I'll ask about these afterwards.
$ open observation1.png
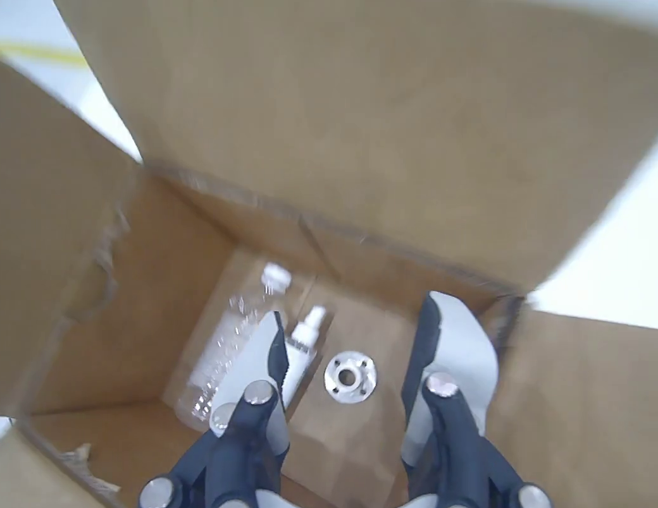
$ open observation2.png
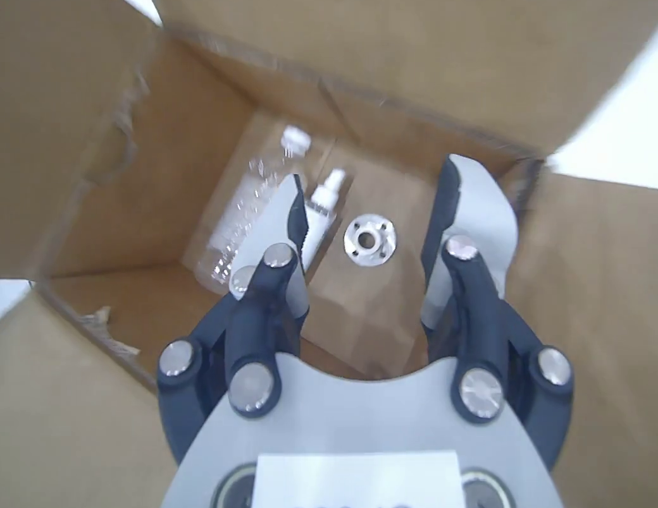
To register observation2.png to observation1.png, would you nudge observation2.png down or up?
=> Down.
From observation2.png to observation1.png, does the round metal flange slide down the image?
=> Yes.
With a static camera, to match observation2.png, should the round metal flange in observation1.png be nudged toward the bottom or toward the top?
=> Toward the top.
